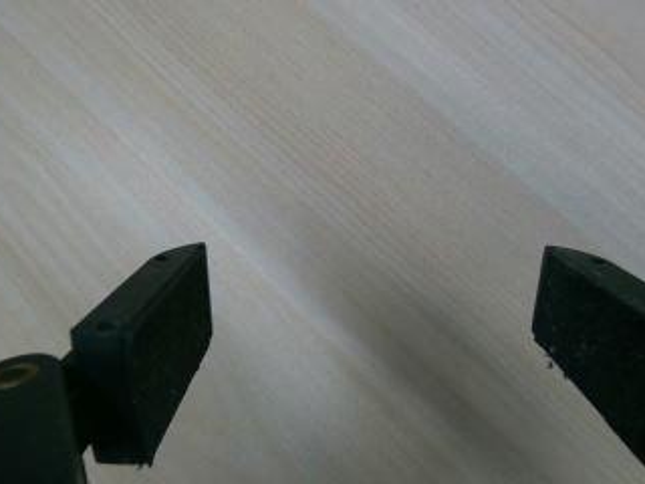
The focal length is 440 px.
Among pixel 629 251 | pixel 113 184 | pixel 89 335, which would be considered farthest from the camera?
pixel 113 184

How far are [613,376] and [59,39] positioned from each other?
0.210 metres

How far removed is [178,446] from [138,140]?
11.4cm

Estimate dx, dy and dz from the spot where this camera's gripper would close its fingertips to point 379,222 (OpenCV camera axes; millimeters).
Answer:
(8, -13, 37)

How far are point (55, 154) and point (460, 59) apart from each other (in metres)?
0.155

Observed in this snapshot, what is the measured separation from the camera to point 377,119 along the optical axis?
150 millimetres

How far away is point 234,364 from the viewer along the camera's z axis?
0.156 meters

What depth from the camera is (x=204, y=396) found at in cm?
15.7

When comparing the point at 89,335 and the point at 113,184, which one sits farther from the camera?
the point at 113,184

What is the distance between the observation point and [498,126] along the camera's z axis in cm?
14.3

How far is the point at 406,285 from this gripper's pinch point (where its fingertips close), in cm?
3.9

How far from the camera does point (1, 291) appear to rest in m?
0.173

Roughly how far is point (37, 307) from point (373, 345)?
129mm

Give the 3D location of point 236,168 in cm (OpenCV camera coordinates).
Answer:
(-3.1, -2.6, 15.9)

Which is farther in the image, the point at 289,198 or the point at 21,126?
the point at 21,126

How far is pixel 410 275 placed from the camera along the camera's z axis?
0.147m

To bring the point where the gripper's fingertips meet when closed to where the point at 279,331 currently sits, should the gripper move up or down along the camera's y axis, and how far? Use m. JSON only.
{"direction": "down", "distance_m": 0.025}

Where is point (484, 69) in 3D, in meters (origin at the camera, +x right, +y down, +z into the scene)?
(0.054, -0.058, 0.144)

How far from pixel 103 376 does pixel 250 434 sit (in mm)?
101

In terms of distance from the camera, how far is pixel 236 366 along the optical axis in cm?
15.6

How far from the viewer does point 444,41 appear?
147 millimetres

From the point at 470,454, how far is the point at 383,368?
1.54 inches

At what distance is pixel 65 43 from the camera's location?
0.173 meters

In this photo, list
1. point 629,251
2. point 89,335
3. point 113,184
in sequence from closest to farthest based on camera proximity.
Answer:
1. point 89,335
2. point 629,251
3. point 113,184

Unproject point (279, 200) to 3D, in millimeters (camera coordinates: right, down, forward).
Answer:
(-15, -15, 155)

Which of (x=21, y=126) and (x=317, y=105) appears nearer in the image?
(x=317, y=105)

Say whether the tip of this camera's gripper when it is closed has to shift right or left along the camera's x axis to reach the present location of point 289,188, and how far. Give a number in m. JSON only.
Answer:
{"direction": "left", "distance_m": 0.023}
